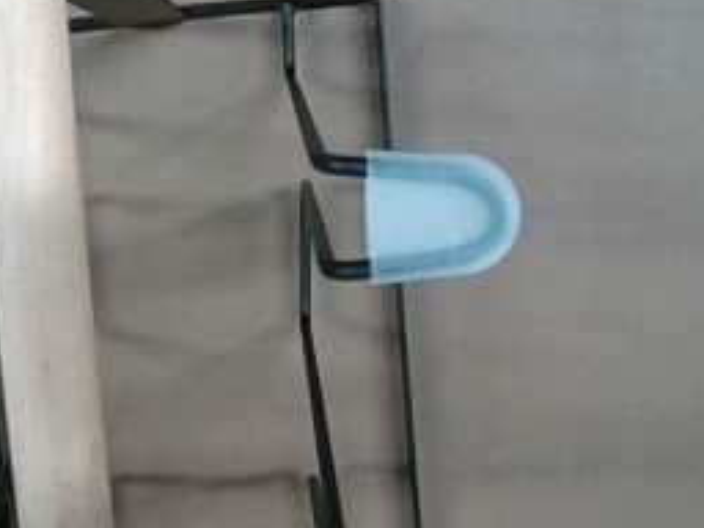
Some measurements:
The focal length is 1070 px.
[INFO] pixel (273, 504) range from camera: 13 inches
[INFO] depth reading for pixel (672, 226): 13 inches
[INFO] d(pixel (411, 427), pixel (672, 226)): 4 inches
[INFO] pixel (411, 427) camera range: 13 inches
